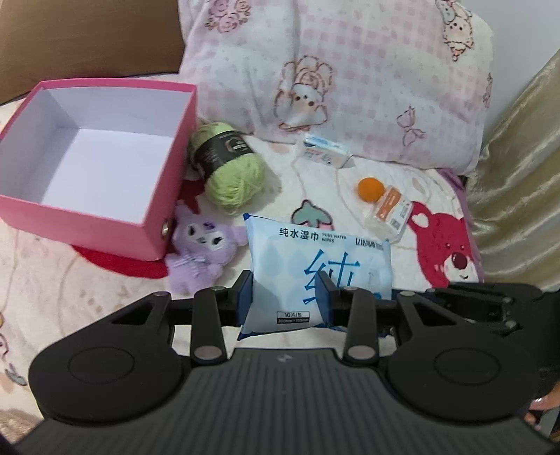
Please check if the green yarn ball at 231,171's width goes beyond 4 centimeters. yes
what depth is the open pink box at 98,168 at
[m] 0.314 meters
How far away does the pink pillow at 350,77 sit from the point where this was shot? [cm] 38.1 centimeters
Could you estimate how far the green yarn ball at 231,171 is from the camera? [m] 0.311 meters
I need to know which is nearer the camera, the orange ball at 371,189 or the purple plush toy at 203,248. the purple plush toy
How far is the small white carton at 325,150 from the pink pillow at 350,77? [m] 0.135 meters
